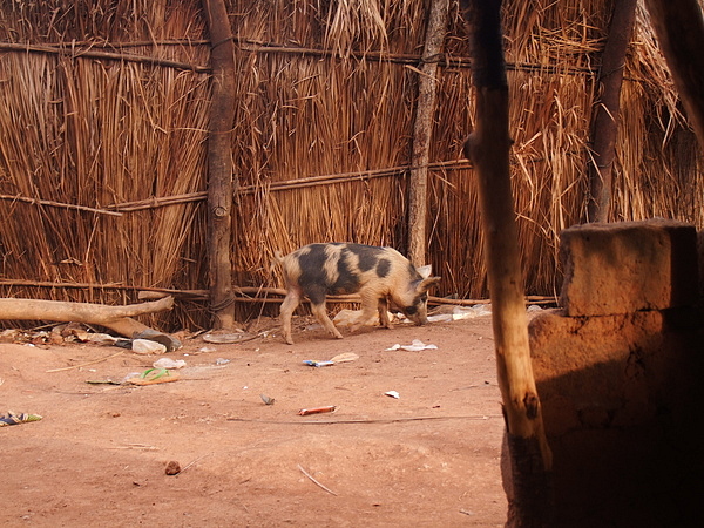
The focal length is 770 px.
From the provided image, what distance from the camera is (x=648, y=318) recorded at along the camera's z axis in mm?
2592

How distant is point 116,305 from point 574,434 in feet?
21.7

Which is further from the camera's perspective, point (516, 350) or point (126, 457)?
point (126, 457)

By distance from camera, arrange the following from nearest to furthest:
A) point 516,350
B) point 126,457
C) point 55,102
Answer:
point 516,350 → point 126,457 → point 55,102

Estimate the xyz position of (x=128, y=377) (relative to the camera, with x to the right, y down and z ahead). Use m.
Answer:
(-1.76, 0.89, 6.06)

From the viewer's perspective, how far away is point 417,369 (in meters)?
6.08

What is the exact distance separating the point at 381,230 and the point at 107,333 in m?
3.24

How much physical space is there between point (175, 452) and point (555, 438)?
7.38 feet

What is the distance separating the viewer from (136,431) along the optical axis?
14.7 feet

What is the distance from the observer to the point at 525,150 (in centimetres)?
873

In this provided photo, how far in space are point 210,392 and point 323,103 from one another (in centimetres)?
417

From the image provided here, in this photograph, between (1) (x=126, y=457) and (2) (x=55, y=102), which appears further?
(2) (x=55, y=102)

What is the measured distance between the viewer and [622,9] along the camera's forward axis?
8.54 metres

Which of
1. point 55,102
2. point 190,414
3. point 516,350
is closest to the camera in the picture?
point 516,350

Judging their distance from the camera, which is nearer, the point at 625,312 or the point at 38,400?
the point at 625,312

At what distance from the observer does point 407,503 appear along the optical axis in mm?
3336

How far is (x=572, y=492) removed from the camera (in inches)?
101

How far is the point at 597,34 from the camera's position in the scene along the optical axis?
886 centimetres

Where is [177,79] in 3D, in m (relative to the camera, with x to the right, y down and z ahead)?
(-1.87, -1.98, 8.24)

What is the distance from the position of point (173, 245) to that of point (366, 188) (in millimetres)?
2246

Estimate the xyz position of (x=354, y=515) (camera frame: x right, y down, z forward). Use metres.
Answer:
(0.01, 1.04, 3.19)

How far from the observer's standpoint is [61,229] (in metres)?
8.23

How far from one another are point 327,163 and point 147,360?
306 centimetres
